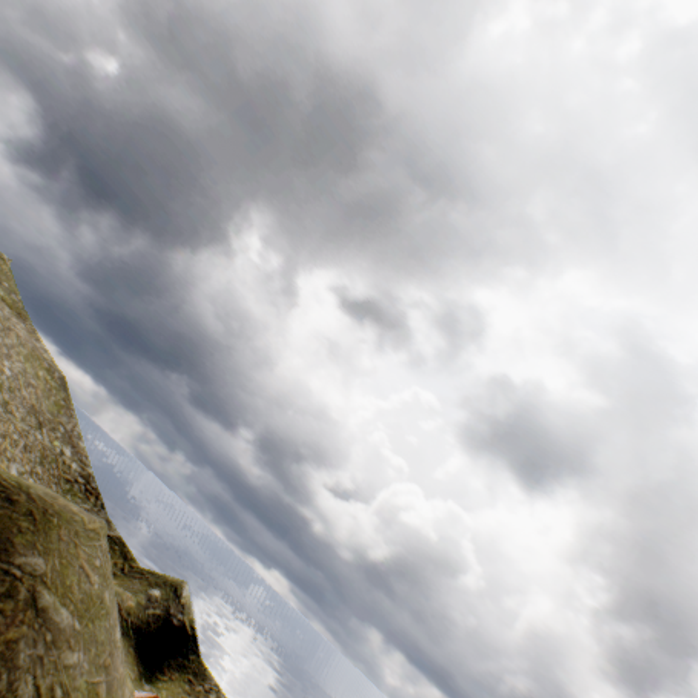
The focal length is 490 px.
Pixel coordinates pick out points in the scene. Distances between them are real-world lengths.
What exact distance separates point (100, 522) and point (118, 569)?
846 inches

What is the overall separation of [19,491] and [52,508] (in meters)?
1.64

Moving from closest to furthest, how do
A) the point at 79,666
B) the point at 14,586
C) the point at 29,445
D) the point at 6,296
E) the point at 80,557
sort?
1. the point at 14,586
2. the point at 79,666
3. the point at 80,557
4. the point at 29,445
5. the point at 6,296

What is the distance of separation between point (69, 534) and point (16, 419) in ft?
88.3

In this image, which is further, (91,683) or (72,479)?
(72,479)

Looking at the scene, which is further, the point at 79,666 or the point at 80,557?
the point at 80,557

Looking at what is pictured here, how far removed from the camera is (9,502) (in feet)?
68.4

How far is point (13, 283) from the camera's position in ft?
225

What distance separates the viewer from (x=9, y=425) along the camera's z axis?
4179 centimetres

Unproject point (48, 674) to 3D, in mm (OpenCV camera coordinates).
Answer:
(-10625, 11180, 18011)

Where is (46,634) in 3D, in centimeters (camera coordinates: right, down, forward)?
(-1103, 1012, 1845)

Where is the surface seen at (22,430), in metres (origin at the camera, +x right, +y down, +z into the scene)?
(-29.23, 6.89, 43.18)

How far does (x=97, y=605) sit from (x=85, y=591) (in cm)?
90

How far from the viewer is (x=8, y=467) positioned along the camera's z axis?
129 ft

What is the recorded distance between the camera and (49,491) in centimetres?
2539

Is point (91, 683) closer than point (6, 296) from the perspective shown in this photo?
Yes

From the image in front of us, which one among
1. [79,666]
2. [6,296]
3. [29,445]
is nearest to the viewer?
[79,666]

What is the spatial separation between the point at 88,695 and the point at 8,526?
7.06 m

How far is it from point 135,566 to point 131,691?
18236 mm

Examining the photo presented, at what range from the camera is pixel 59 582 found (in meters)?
20.5

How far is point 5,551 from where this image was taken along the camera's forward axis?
1898 centimetres

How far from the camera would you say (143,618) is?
37855 millimetres

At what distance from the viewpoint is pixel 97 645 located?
834 inches
